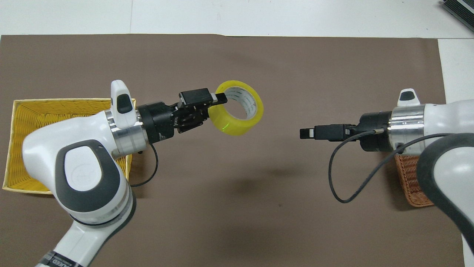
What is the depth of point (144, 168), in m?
0.860
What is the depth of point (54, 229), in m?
0.818
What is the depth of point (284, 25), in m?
0.941
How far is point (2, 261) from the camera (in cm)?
81.2
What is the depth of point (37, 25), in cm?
94.0
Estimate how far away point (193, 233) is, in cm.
83.0
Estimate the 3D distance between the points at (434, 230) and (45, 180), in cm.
108.3
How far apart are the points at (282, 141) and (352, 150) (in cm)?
24.4
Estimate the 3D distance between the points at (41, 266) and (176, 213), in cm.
46.1
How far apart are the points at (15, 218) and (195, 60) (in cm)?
79.1
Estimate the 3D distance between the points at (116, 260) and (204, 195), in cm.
33.8
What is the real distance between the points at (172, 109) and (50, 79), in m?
0.697
